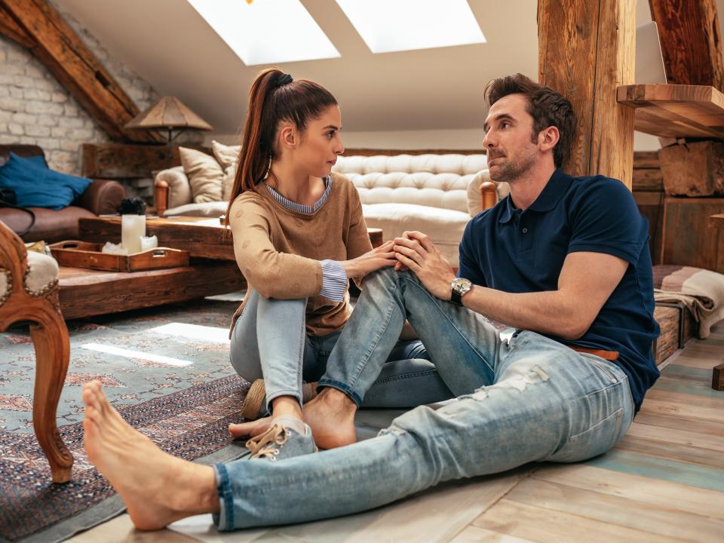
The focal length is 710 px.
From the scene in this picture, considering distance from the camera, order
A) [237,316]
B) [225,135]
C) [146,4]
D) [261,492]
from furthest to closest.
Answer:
1. [225,135]
2. [146,4]
3. [237,316]
4. [261,492]

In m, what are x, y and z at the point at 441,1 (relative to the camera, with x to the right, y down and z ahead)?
(0.59, -2.00, 5.25)

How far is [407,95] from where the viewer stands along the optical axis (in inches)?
233

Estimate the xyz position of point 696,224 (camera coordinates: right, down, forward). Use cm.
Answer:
(182, -26, 385)

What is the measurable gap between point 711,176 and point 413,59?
2.58m

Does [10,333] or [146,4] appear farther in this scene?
[146,4]

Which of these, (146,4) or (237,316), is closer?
(237,316)

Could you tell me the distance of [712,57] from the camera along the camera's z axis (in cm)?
328

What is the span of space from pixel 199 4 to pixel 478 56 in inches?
94.4

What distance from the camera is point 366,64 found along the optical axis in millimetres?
5781

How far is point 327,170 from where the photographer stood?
1965mm

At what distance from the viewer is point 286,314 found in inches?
66.2

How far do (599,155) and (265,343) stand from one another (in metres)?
1.09

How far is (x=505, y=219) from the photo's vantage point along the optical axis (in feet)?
6.10

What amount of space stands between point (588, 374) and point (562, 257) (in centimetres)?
32

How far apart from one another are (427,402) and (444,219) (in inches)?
108

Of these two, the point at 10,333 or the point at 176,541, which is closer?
the point at 176,541

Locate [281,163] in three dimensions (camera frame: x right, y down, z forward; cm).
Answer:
(-22, -30, 196)

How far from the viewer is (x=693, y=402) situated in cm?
216

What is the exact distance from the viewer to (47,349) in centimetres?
151

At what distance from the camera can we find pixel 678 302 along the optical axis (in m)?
2.96

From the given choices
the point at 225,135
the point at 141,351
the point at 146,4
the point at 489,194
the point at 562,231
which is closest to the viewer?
the point at 562,231

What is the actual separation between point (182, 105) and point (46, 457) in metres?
5.54
